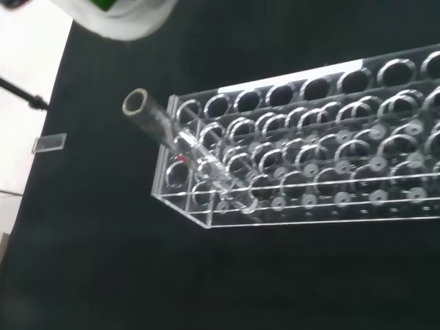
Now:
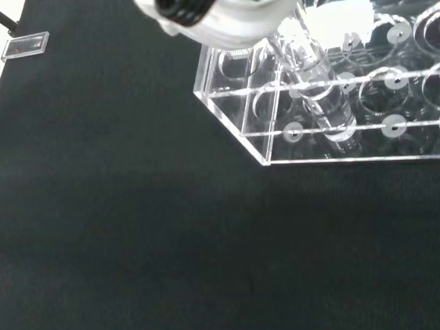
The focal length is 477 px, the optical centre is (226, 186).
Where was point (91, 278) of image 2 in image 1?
[97, 309]
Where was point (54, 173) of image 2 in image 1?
[71, 237]
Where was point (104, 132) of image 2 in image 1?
[105, 208]
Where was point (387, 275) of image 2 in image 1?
[273, 298]
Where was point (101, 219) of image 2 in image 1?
[103, 268]
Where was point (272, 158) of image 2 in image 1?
[212, 224]
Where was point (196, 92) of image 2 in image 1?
[152, 194]
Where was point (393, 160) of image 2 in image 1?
[279, 226]
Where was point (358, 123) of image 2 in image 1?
[260, 202]
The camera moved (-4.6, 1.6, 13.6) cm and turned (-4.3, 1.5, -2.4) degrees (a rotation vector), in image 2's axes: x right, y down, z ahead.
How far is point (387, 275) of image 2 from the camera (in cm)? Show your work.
Match in image 1: (273, 298)
Lens distortion: small
Without the rotation = (273, 298) rotated by (4.3, -1.5, 2.4) degrees = (256, 262)
Disparity in x = 256 − 387 = -131 px
Pixels from centre = 256 − 226 = 30 px
Depth = (focal length × move right − pixels from centre × move ahead) ÷ disparity = (477 × (-4.6) − 30 × 13.6) ÷ (-131) = (-2194.2 − 408) ÷ (-131) = -2602.2 ÷ (-131) = 19.9 cm
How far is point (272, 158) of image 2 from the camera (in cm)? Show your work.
Match in image 1: (212, 224)
Lens distortion: small
Without the rotation = (212, 224) rotated by (4.3, -1.5, 2.4) degrees = (199, 187)
Disparity in x = 199 − 272 = -73 px
Pixels from centre = 199 − 226 = -27 px
Depth = (focal length × move right − pixels from centre × move ahead) ÷ disparity = (477 × (-4.6) − (-27) × 13.6) ÷ (-73) = (-2194.2 − (-367.2)) ÷ (-73) = -1827 ÷ (-73) = 25.0 cm
